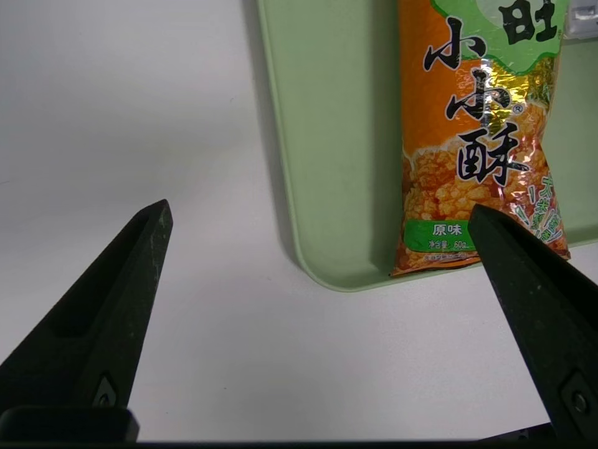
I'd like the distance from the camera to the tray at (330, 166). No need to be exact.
233 mm
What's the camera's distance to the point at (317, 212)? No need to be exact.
237 mm
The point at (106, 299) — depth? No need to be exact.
79 mm
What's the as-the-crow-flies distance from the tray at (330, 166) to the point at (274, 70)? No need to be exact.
61 mm
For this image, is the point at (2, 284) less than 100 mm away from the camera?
No
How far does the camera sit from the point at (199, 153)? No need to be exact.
221 mm
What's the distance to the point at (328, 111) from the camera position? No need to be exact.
227 mm
